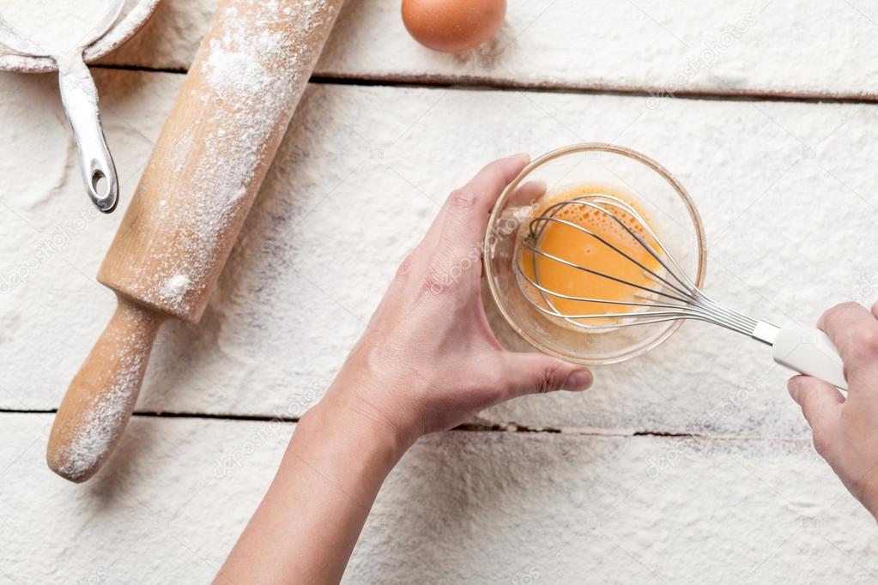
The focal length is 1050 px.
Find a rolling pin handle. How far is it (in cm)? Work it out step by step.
Position in the image: (102, 394)
Edges: (65, 478), (142, 308)
Size in pixels = sqrt((142 - 65)**2 + (478 - 308)**2) = 187 px
Real size ~ 10.2 cm
Distance from the camera = focal length * real size / size in pixels = 1050 * 10.2 / 187 = 57.3 cm
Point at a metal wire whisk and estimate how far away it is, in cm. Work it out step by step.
Position in the image: (660, 291)
Edges: (523, 236), (842, 370)
Size in pixels = sqrt((842 - 523)**2 + (370 - 236)**2) = 346 px
Real size ~ 18.3 cm
Distance from the camera = focal length * real size / size in pixels = 1050 * 18.3 / 346 = 55.5 cm
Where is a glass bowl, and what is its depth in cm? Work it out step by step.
Position in the image: (592, 178)
Edges: (525, 340), (648, 157)
Size in pixels = sqrt((648 - 525)**2 + (340 - 157)**2) = 220 px
Real size ~ 12.0 cm
Distance from the camera = focal length * real size / size in pixels = 1050 * 12.0 / 220 = 57.3 cm
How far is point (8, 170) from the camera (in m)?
0.617
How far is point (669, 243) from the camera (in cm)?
57.9
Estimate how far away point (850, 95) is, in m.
0.615
